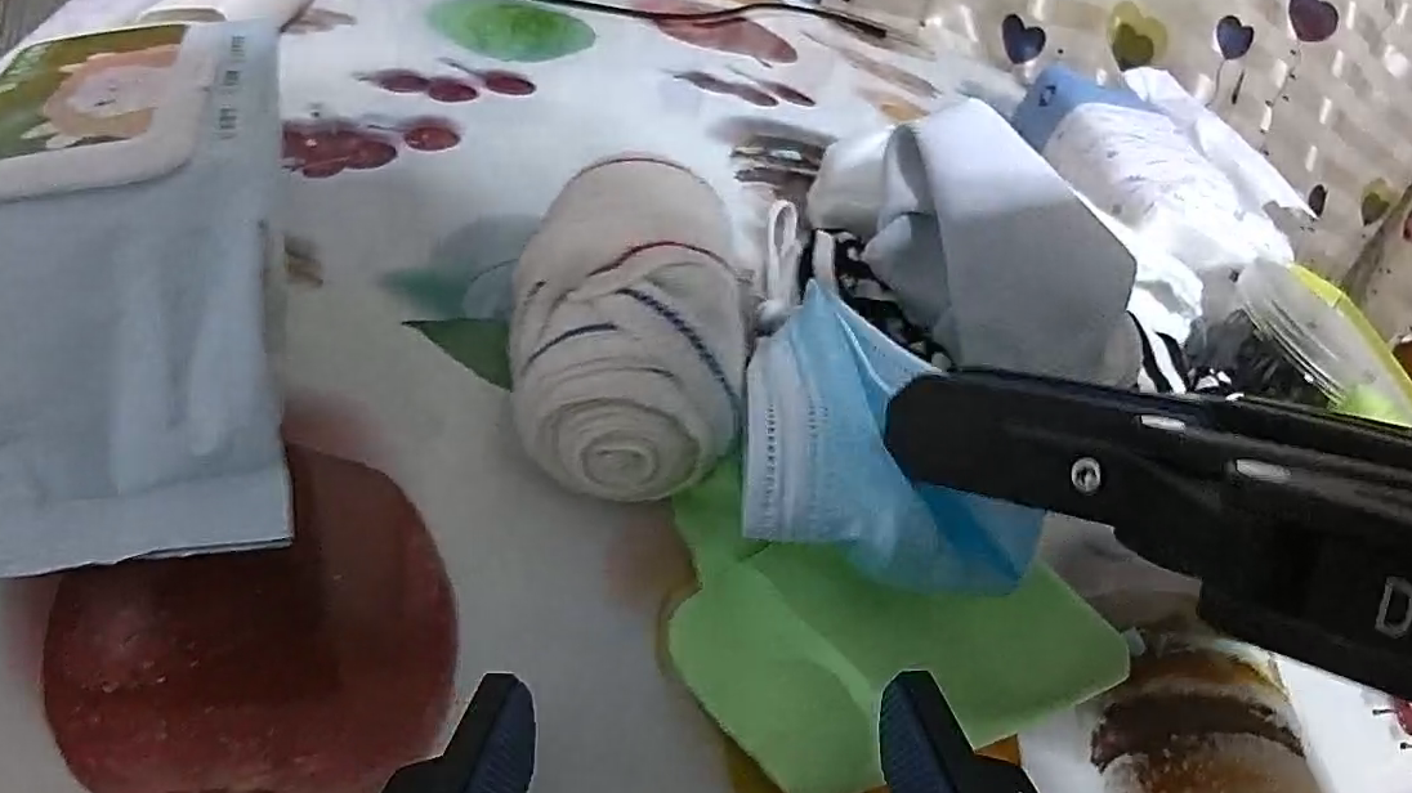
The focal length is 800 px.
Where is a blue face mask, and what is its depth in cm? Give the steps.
Pixel: (822, 380)
Opposite edges: (747, 380), (1012, 589)
Span in pixels = sqrt((1012 - 747)^2 + (589 - 380)^2) = 337 px
Actual span: about 6.2 cm
Distance from the camera = focal length * actual span / span in pixels = 800 * 6.2 / 337 = 14.7 cm
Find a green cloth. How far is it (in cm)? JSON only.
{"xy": [786, 641], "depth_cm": 14.6}
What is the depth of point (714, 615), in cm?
14.9
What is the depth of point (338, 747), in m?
0.12
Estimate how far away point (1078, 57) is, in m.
0.64
